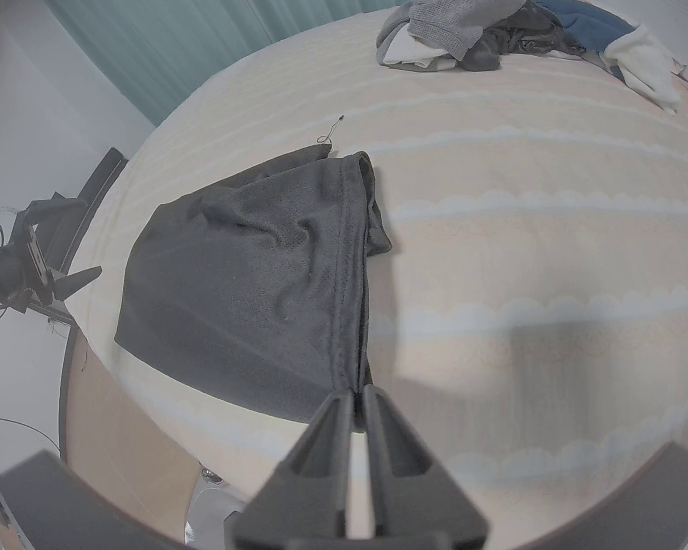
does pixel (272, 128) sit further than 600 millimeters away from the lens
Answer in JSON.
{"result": false}
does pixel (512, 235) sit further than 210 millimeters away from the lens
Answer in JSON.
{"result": false}
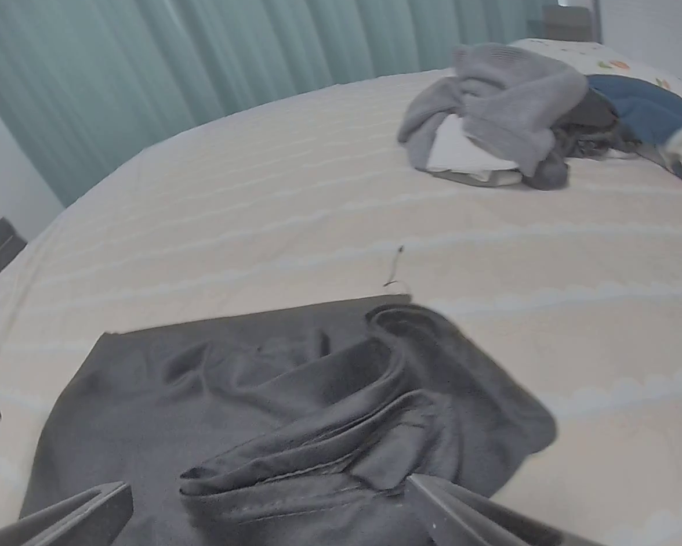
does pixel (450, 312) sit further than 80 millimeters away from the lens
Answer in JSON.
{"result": true}
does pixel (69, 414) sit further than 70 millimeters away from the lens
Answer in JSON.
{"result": true}
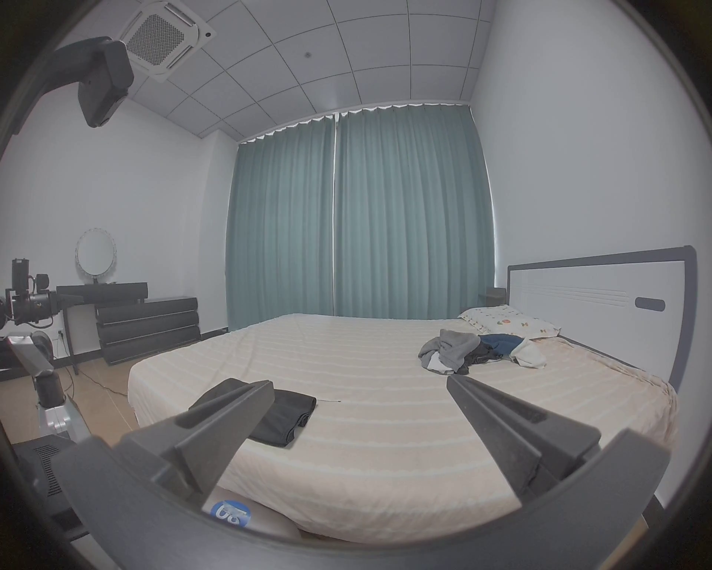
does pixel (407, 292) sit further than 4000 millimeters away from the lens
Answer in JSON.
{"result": false}
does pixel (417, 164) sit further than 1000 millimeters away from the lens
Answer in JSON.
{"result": true}
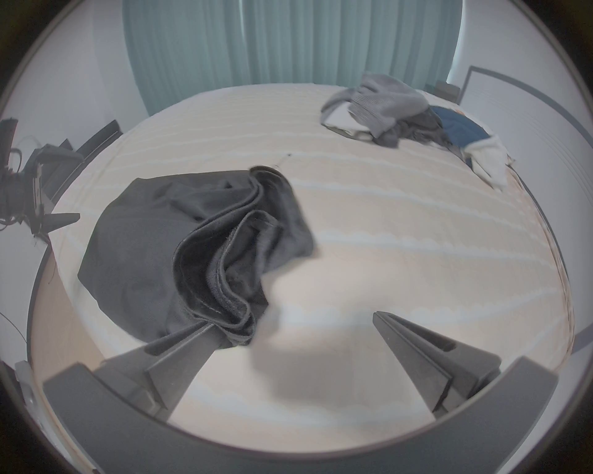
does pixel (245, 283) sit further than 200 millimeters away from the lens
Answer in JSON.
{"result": false}
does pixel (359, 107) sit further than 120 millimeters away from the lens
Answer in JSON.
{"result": true}
